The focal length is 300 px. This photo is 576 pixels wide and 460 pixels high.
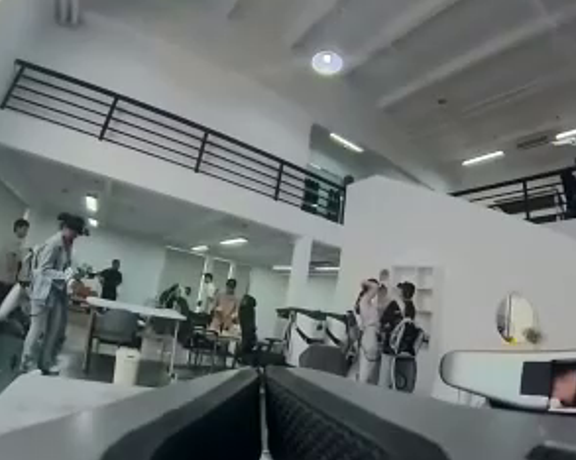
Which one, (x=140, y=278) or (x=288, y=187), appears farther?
(x=140, y=278)

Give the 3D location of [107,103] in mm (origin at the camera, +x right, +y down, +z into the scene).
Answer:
(-2570, -1825, 3580)

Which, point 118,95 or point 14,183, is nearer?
point 118,95

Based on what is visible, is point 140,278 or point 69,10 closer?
point 69,10

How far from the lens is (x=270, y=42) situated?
5.217 metres

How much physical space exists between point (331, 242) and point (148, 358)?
3.598 meters

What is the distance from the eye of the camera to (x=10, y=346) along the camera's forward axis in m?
2.452

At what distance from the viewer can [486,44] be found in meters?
4.475

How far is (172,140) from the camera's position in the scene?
4.081 metres

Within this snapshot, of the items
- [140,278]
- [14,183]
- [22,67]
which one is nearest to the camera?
[22,67]

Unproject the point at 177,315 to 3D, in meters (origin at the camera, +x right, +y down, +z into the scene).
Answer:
(-1.272, 1.016, 3.267)

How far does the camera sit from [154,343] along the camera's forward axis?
12.564 ft

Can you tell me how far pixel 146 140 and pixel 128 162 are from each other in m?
0.472

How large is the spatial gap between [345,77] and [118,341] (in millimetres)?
6228

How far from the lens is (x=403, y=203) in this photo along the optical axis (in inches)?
175.99

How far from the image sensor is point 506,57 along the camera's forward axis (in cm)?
464.5

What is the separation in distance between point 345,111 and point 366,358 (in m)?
4.858

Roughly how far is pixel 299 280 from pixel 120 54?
471.4cm

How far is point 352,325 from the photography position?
391.5 cm

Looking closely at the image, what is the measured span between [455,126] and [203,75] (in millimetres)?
6010

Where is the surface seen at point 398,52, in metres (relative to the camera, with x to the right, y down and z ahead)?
(2.197, -3.414, 5.108)

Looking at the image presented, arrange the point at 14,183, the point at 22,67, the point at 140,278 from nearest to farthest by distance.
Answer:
1. the point at 22,67
2. the point at 14,183
3. the point at 140,278

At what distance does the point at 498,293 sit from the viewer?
318.1 cm
